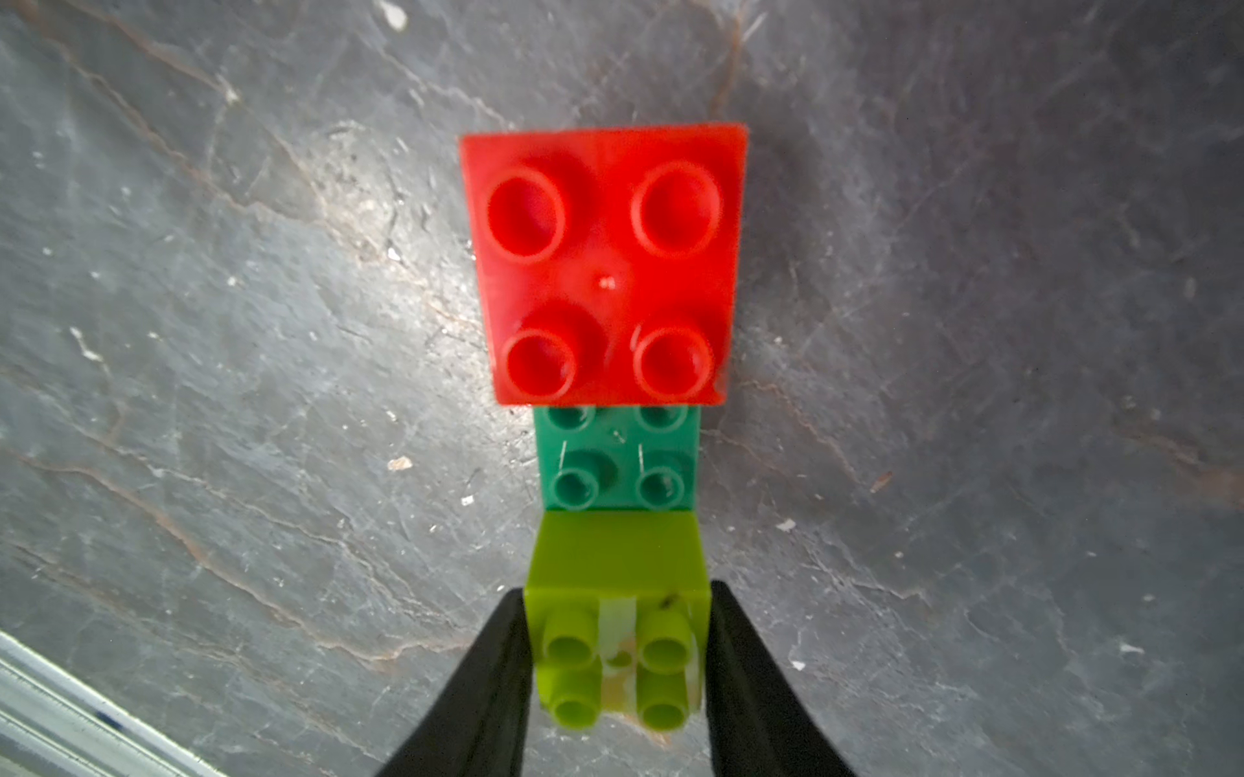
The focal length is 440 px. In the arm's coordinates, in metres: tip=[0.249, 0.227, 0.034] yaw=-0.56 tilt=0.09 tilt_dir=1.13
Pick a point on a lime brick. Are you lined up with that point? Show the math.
Lime brick: pixel (616, 559)
Where the gripper would land: (615, 626)
Offset right in the image ≈ 0.000 m
Offset up in the image ≈ 0.022 m
Image right, in the arm's axes = (cos(yaw), sin(yaw)) = (cos(-0.56), sin(-0.56)) = (0.847, -0.531)
Image up, in the arm's axes = (-sin(yaw), cos(yaw)) = (0.531, 0.847)
Move = offset right · image right + offset up · image up = 0.000 · (0.847, -0.531) + 0.022 · (0.531, 0.847) = (0.012, 0.019) m
New position = tip + move = (0.249, 0.227) + (0.012, 0.019) = (0.261, 0.246) m
Distance to move = √(0.012² + 0.019²) = 0.022 m
Lined up (within 0.02 m)? 0.022 ≥ 0.02, so no
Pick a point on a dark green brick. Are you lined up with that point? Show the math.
Dark green brick: pixel (619, 463)
Where the gripper would land: (615, 626)
Offset right in the image ≈ 0.000 m
Offset up in the image ≈ 0.036 m
Image right, in the arm's axes = (cos(yaw), sin(yaw)) = (cos(-0.56), sin(-0.56)) = (0.847, -0.531)
Image up, in the arm's axes = (-sin(yaw), cos(yaw)) = (0.531, 0.847)
Move = offset right · image right + offset up · image up = 0.000 · (0.847, -0.531) + 0.036 · (0.531, 0.847) = (0.019, 0.030) m
New position = tip + move = (0.249, 0.227) + (0.019, 0.030) = (0.268, 0.257) m
Distance to move = √(0.019² + 0.030²) = 0.036 m
Lined up (within 0.02 m)? 0.036 ≥ 0.02, so no
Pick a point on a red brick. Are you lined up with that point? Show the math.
Red brick: pixel (606, 269)
Where the gripper would land: (615, 626)
Offset right in the image ≈ -0.002 m
Offset up in the image ≈ 0.074 m
Image right, in the arm's axes = (cos(yaw), sin(yaw)) = (cos(-0.56), sin(-0.56)) = (0.847, -0.531)
Image up, in the arm's axes = (-sin(yaw), cos(yaw)) = (0.531, 0.847)
Move = offset right · image right + offset up · image up = -0.002 · (0.847, -0.531) + 0.074 · (0.531, 0.847) = (0.038, 0.064) m
New position = tip + move = (0.249, 0.227) + (0.038, 0.064) = (0.287, 0.291) m
Distance to move = √(0.038² + 0.064²) = 0.074 m
Lined up (within 0.02 m)? 0.074 ≥ 0.02, so no
